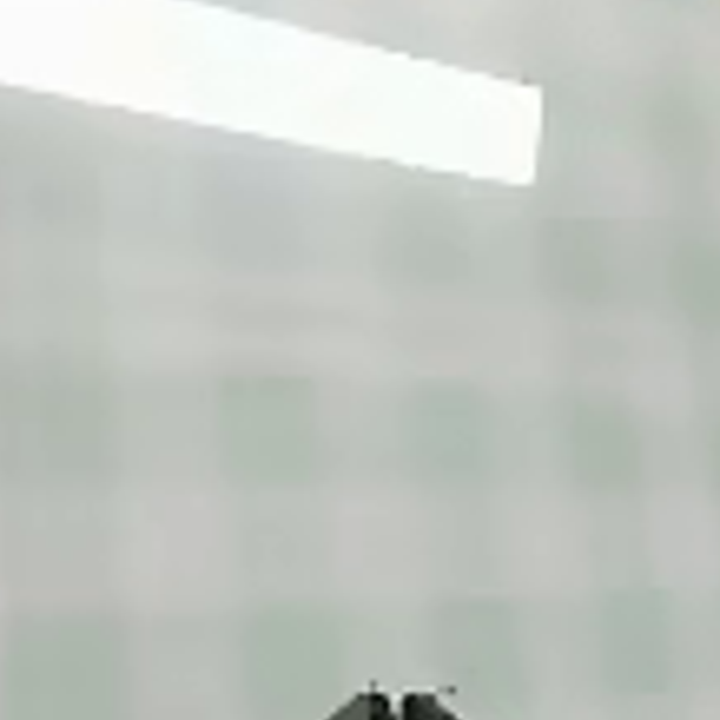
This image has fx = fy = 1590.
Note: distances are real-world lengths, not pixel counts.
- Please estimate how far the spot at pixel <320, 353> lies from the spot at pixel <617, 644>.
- About 0.16 m, straight-line.
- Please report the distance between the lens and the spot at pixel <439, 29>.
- Depth: 0.63 m.
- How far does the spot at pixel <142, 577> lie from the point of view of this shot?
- Estimated at 0.48 m.
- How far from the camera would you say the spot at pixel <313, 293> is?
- Estimated at 0.56 m.
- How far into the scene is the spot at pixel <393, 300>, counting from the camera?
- It's about 0.57 m away.
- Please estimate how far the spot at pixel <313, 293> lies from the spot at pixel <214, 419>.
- Around 0.07 m, point to point.
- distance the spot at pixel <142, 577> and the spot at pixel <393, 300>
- Estimated: 0.15 m.
